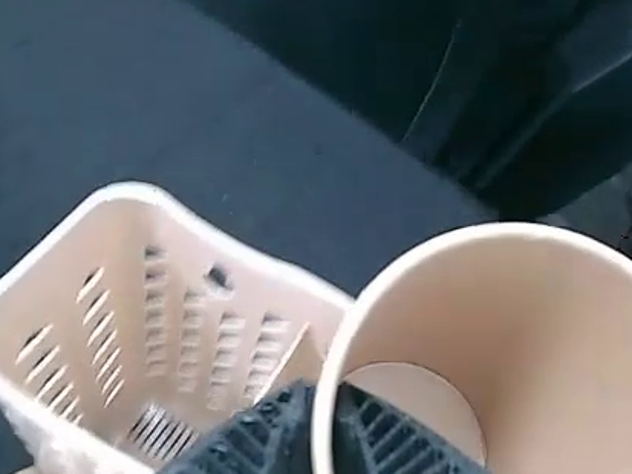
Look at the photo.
If you measured from the camera, how much farther would point x=524, y=78 be than point x=115, y=399, in inches? No need to be exact. Roughly 19in.
Which is the more faraway one, the basket at pixel x=42, y=289 or point x=366, y=12? The farther one is point x=366, y=12.
Point x=114, y=210 and point x=300, y=187: which one is nearer to the camera? Looks like point x=114, y=210.
What's the distance to point x=193, y=470 from the camera position, in inches? No need to be exact. Close to 4in.
